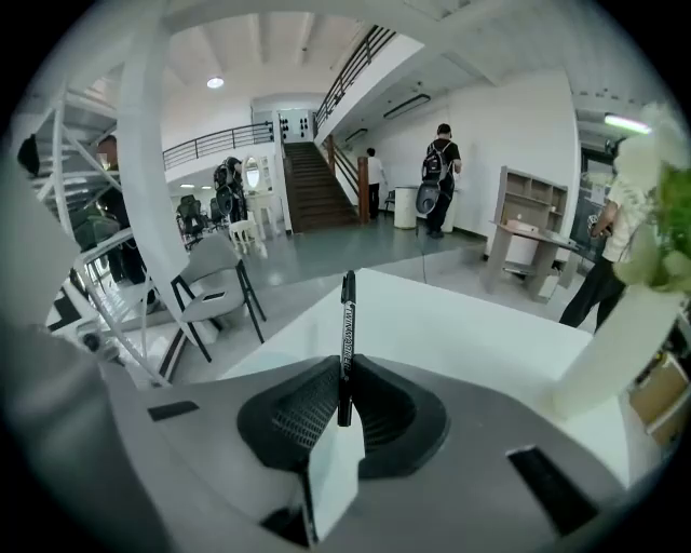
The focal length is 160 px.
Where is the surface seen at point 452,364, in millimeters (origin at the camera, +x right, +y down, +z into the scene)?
(139, 116, 178)

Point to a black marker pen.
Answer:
(346, 319)

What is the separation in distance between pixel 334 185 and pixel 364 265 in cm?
276.5

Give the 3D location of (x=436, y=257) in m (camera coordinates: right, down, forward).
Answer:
(1.066, -0.226, 1.800)

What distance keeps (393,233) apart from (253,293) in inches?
83.00

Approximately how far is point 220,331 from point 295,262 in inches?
39.11

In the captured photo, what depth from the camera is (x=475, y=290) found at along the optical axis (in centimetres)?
158.2

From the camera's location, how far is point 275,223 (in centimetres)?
288.8

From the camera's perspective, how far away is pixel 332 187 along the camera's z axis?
11.194 ft

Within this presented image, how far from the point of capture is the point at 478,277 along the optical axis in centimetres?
179.7

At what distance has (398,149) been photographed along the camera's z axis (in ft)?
9.496

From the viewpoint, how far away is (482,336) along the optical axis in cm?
20.6

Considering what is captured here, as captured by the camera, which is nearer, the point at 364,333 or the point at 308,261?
the point at 364,333

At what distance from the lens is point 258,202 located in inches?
95.57

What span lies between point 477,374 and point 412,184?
3685mm

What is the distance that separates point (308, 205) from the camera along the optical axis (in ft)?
10.033

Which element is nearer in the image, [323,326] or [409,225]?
[323,326]

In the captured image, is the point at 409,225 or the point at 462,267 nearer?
the point at 462,267
